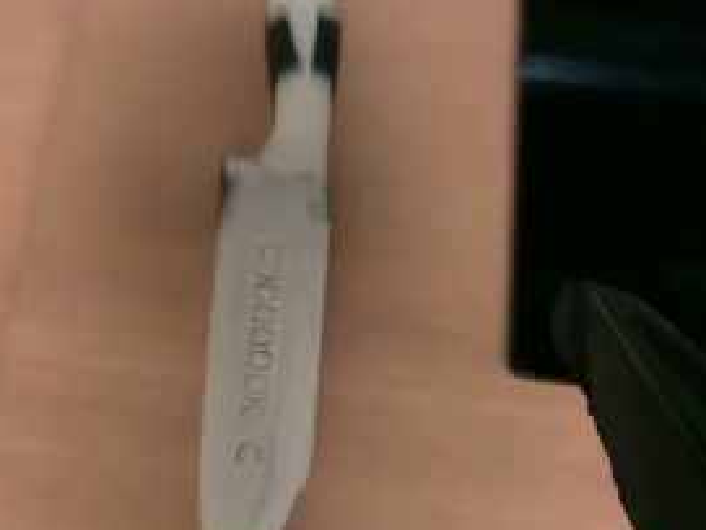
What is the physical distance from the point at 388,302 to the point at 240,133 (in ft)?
0.31

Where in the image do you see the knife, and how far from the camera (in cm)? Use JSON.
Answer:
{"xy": [266, 349], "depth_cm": 30.9}

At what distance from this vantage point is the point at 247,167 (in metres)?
0.35

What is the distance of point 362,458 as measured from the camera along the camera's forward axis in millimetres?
309

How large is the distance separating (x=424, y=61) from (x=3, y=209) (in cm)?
18.9

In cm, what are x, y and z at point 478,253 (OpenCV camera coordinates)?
(4.7, -0.3, 34.5)

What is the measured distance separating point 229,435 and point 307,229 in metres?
0.09

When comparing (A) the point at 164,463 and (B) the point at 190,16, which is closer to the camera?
(A) the point at 164,463

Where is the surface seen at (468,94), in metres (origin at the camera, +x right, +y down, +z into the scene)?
(0.046, -0.070, 0.374)

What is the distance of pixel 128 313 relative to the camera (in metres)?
0.32

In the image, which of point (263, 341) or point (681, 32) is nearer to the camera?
point (263, 341)

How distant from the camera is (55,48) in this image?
371mm

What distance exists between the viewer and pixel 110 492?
0.29 m

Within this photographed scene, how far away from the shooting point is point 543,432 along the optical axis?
319 millimetres

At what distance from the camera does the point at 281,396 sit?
30.4 cm

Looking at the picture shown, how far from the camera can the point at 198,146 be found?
0.35 metres

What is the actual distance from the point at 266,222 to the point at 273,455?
92 mm
